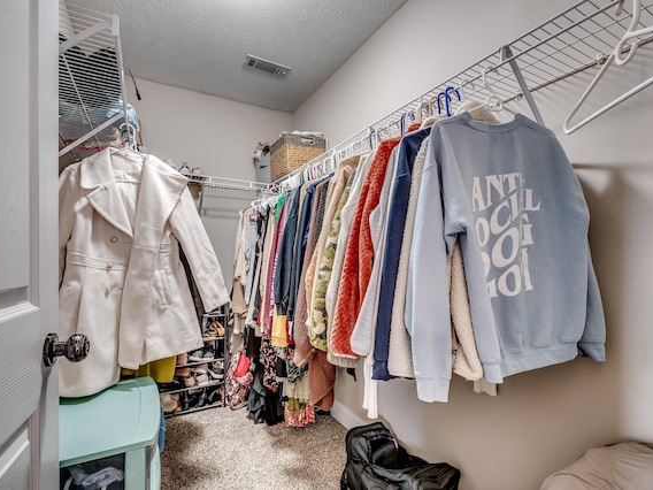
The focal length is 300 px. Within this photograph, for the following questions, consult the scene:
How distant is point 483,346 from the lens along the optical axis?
2.24 ft

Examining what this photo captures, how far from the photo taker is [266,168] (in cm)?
253

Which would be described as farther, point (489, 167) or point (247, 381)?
point (247, 381)

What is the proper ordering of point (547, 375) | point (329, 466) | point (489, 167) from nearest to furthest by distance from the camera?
point (489, 167), point (547, 375), point (329, 466)

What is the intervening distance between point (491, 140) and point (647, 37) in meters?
0.49

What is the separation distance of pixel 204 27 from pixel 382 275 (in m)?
1.99

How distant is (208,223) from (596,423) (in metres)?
2.59

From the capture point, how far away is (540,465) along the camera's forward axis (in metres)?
1.04

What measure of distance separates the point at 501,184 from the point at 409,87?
1075 millimetres

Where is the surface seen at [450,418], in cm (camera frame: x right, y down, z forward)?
(55, 77, 136)

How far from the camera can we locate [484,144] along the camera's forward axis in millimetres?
801

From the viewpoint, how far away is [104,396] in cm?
111

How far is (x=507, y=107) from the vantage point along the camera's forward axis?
1.16 meters

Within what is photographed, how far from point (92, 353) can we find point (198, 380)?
1.24 metres

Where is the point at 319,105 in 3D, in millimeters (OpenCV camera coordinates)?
(-70, -1171, 2509)

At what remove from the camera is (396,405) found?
5.42 ft

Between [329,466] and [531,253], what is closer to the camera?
[531,253]

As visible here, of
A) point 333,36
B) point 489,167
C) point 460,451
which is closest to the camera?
point 489,167

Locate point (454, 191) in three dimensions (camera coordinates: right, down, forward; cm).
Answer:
(29, -12, 70)

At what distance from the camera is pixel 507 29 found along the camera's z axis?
46.1 inches

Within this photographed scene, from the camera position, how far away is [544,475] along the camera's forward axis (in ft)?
3.37

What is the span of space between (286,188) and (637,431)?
71.3 inches

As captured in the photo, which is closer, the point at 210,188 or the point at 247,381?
the point at 247,381
